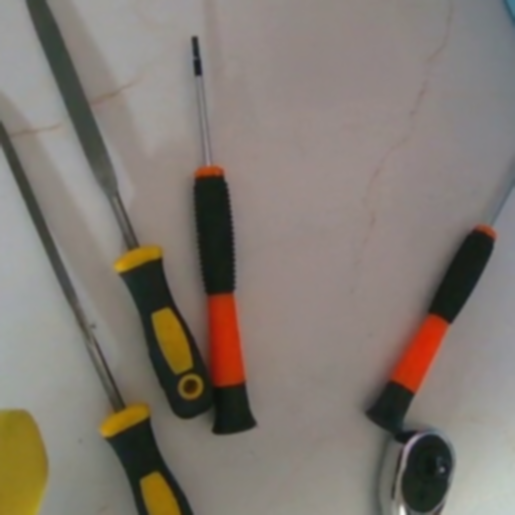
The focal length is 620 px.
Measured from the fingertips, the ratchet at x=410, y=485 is 16 centimeters away.
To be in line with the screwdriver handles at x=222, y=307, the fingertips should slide 4 centimeters left.
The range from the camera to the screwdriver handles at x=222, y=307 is 22 centimeters.
